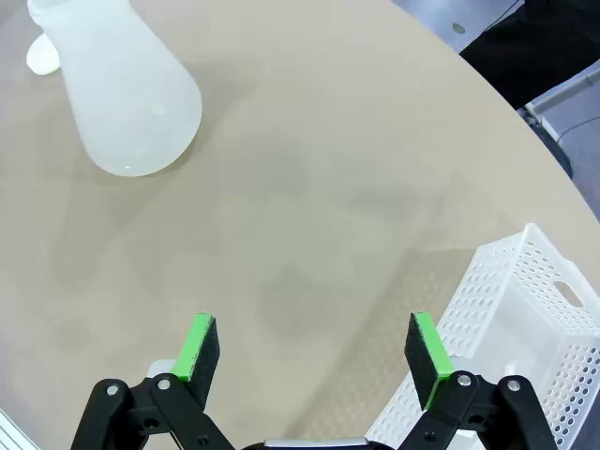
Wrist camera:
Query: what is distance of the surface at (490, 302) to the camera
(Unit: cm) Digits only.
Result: 21.9
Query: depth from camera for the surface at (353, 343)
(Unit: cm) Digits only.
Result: 26.3
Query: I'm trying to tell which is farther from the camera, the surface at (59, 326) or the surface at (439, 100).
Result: surface at (439, 100)
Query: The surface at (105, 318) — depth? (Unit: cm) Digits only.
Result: 23.1
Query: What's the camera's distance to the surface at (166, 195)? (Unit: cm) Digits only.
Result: 25.2
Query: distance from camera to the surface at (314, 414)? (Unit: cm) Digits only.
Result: 24.9
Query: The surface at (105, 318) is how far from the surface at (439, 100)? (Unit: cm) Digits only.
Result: 36.5
